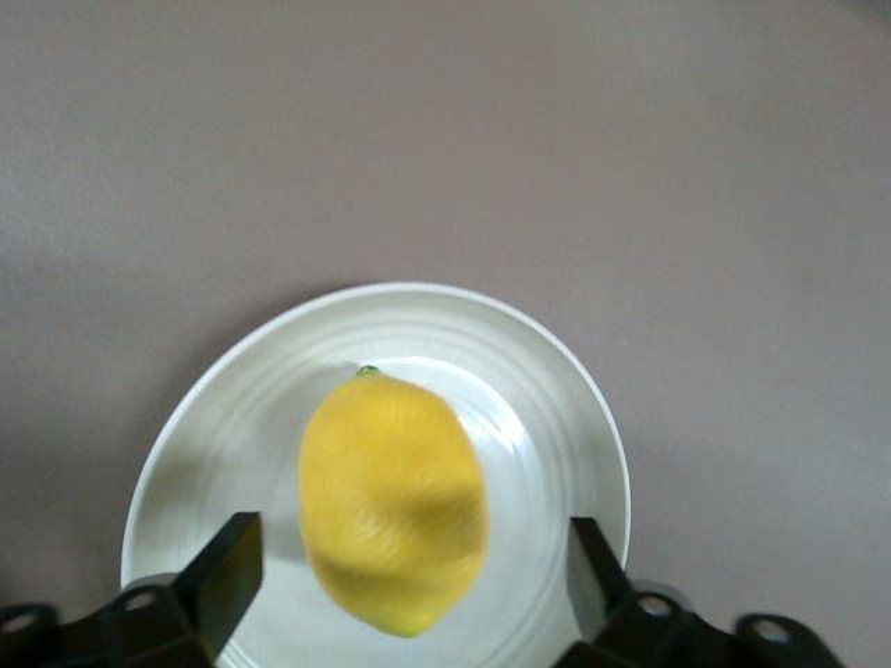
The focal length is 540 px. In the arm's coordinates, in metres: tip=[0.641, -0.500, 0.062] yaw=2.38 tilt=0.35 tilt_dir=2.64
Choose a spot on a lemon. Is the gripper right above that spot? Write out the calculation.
Lemon: pixel (394, 522)
Where the gripper would land: (416, 543)
Error right in the image ≈ -0.009 m
Error up in the image ≈ 0.011 m
Image right, in the arm's axes = (cos(yaw), sin(yaw)) = (cos(2.38), sin(2.38)) = (-0.724, 0.690)
Image up, in the arm's axes = (-sin(yaw), cos(yaw)) = (-0.690, -0.724)
Move = error right × image right + error up × image up = -0.009 × (-0.724, 0.690) + 0.011 × (-0.690, -0.724) = (-0.001, -0.014) m
New position = tip + move = (0.641, -0.500) + (-0.001, -0.014) = (0.640, -0.514) m
Distance to move = √((-0.001)² + (-0.014)²) = 0.014 m
Lined up (within 0.02 m)? 0.014 < 0.02, so yes
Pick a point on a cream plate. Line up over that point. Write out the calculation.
Cream plate: pixel (533, 414)
Where the gripper would land: (416, 543)
Error right in the image ≈ 0.067 m
Error up in the image ≈ 0.030 m
Image right, in the arm's axes = (cos(yaw), sin(yaw)) = (cos(2.38), sin(2.38)) = (-0.724, 0.690)
Image up, in the arm's axes = (-sin(yaw), cos(yaw)) = (-0.690, -0.724)
Move = error right × image right + error up × image up = 0.067 × (-0.724, 0.690) + 0.030 × (-0.690, -0.724) = (-0.069, 0.025) m
New position = tip + move = (0.641, -0.500) + (-0.069, 0.025) = (0.572, -0.475) m
Distance to move = √((-0.069)² + 0.025²) = 0.073 m
Lined up before moving (within 0.02 m)? 0.073 ≥ 0.02, so no
